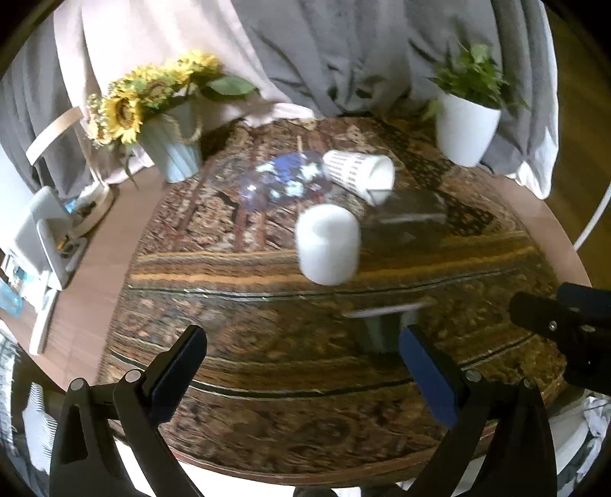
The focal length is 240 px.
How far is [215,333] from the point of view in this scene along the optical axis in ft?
0.763

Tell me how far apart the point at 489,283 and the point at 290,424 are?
280 mm

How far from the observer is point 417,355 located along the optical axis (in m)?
0.086

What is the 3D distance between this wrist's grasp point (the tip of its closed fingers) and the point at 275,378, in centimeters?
10.7

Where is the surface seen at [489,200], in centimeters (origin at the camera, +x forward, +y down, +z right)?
(32.0, -10.8, 34.2)

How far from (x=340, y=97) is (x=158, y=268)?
50.1 centimetres

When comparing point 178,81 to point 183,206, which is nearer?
point 178,81

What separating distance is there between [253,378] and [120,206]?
0.525m

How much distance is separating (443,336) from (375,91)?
1.573 ft

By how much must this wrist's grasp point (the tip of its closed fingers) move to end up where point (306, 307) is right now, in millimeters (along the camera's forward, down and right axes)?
(112, 16, 4)

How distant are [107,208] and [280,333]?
0.565 metres

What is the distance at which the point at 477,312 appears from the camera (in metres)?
0.210

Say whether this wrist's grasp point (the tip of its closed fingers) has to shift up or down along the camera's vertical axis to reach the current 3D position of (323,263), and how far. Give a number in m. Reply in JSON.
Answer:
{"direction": "up", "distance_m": 0.030}

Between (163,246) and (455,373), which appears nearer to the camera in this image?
(455,373)

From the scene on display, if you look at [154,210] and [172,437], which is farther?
[154,210]

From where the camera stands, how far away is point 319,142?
47.1 cm

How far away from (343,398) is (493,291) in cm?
22.4

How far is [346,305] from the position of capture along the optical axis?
24.0 centimetres

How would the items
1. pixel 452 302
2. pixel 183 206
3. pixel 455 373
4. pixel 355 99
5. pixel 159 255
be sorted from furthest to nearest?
pixel 355 99 → pixel 183 206 → pixel 159 255 → pixel 452 302 → pixel 455 373

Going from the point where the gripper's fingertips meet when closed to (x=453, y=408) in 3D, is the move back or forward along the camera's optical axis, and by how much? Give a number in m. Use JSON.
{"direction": "back", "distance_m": 0.077}

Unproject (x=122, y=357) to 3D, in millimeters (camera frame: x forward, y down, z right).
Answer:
(215, 125, -231)

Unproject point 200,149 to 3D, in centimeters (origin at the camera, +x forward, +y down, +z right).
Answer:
(48.4, -26.5, -24.7)

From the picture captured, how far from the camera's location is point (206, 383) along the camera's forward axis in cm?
19.9

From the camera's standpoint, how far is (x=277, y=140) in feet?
1.638

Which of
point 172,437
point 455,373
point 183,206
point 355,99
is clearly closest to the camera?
point 455,373

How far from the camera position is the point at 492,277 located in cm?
23.2

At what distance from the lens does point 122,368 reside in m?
0.206
